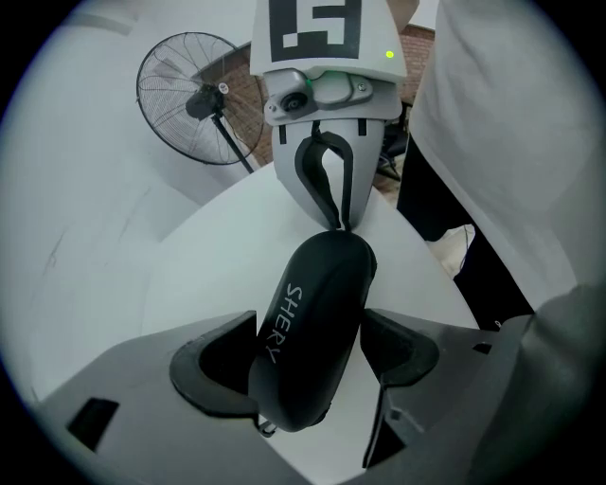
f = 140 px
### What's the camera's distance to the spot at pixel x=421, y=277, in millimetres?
The depth is 110 mm.

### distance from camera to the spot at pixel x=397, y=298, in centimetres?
Around 11.1 cm.

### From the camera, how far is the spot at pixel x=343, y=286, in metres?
The depth is 0.099 m.

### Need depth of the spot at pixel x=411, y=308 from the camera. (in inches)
It's about 4.0 in away.

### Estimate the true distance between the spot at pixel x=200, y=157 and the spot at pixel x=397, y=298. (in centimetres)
About 78.4 cm, straight-line.

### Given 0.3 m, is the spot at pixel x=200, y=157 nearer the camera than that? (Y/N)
N

